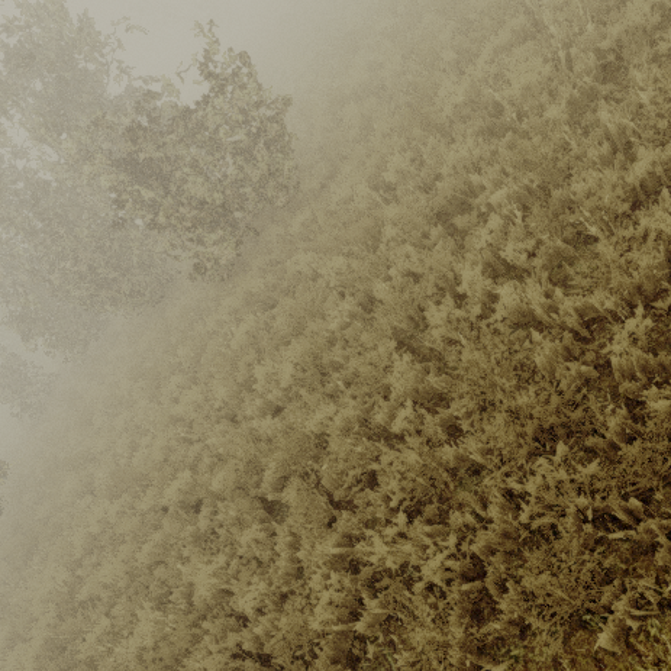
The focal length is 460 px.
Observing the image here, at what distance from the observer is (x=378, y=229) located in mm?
7335

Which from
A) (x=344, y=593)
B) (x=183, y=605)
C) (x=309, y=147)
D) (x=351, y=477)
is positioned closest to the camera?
(x=344, y=593)

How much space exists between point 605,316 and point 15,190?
550 inches

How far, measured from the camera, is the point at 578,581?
2.91m

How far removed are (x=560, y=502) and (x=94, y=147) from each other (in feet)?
33.9

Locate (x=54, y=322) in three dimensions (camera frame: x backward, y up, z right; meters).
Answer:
(-16.31, 0.40, -9.81)

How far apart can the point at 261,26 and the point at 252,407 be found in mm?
32268

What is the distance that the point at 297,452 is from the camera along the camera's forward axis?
17.9 ft

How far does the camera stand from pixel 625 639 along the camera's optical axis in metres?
2.79

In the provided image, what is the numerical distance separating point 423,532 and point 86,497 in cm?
922

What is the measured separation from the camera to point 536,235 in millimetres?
4757

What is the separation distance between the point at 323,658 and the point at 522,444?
260 cm

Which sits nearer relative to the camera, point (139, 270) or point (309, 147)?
point (309, 147)

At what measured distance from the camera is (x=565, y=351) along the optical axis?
4.03 m

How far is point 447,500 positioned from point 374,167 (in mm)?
5625

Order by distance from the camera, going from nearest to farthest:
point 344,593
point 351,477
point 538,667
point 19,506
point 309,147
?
1. point 538,667
2. point 344,593
3. point 351,477
4. point 309,147
5. point 19,506

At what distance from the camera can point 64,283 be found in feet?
46.2

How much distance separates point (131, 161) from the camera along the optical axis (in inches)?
383

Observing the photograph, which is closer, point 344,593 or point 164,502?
point 344,593

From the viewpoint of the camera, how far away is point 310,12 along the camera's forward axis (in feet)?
72.3

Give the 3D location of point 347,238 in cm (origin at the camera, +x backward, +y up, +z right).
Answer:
(-700, 142, 17)

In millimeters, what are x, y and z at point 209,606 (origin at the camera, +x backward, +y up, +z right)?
(-5556, -3376, -1567)

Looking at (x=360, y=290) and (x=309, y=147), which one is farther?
(x=309, y=147)
